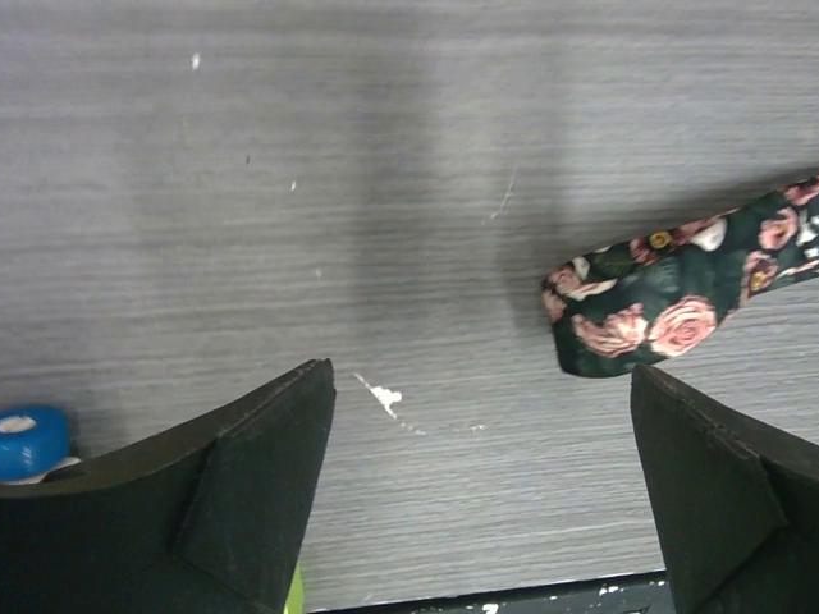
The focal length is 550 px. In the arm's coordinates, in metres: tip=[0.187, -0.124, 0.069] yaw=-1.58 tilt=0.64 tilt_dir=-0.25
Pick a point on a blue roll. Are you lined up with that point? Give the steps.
Blue roll: at (13, 444)
Spot straight below the gripper: (455, 319)
Error right in the image ≈ -0.142 m
Error up in the image ≈ -0.028 m
Image right, in the arm's axes = (cos(yaw), sin(yaw)) = (cos(-1.58), sin(-1.58)) = (-0.009, -1.000)
Image up, in the arm's axes = (-sin(yaw), cos(yaw)) = (1.000, -0.009)
Move = error right · image right + error up · image up = -0.142 · (-0.009, -1.000) + (-0.028) · (1.000, -0.009) = (-0.027, 0.142) m
Goal = tip + move = (0.187, -0.124) + (-0.027, 0.142) = (0.160, 0.018) m
Distance to move = √((-0.027)² + 0.142²) = 0.145 m
Lined up (within 0.02 m)? 0.145 ≥ 0.02, so no
